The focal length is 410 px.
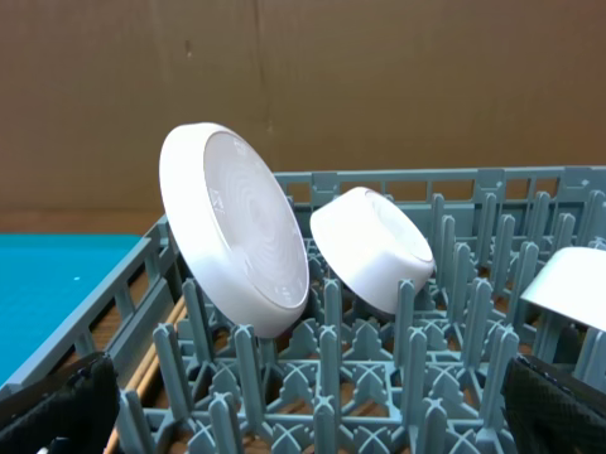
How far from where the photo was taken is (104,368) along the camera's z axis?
3.59 inches

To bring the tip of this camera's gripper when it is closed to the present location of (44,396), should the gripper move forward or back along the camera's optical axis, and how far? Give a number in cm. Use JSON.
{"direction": "back", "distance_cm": 2.3}

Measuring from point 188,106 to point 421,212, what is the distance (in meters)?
0.361

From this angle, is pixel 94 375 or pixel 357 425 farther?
pixel 357 425

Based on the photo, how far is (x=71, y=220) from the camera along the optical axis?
667mm

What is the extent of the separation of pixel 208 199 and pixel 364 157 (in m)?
0.370

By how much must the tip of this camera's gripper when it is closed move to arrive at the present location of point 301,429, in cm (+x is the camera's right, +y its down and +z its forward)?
(-0.3, 9.7, 17.1)

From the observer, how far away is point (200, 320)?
316 mm

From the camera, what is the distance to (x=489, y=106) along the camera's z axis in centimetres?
53.8

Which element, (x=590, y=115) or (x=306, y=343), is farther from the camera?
(x=590, y=115)

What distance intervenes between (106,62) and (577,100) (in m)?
0.643

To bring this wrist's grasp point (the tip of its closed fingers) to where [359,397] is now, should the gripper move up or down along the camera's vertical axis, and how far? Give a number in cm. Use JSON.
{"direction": "down", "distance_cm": 9.0}

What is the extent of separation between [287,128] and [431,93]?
7.95 inches

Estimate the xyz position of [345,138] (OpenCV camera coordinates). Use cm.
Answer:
(6.1, -12.6, 58.2)

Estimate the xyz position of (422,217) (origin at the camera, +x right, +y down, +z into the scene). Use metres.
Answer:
(0.141, -0.011, 0.479)

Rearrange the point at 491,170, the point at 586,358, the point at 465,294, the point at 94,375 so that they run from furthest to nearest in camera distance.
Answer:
the point at 491,170 → the point at 465,294 → the point at 586,358 → the point at 94,375

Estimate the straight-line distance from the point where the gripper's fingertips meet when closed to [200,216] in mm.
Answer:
178

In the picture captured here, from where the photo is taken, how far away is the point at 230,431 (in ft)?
0.683

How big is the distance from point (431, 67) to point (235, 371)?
1.445 feet

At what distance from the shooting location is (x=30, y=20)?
0.573 meters

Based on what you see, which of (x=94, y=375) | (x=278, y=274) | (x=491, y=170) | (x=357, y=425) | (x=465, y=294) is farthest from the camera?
(x=491, y=170)

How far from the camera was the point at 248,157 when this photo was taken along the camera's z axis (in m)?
0.360

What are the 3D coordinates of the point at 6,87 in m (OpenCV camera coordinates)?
(-0.447, -0.211, 0.622)

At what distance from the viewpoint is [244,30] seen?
0.540 meters

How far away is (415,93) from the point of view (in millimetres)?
544

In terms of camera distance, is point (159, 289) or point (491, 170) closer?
point (159, 289)

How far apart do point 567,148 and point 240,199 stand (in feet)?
1.566
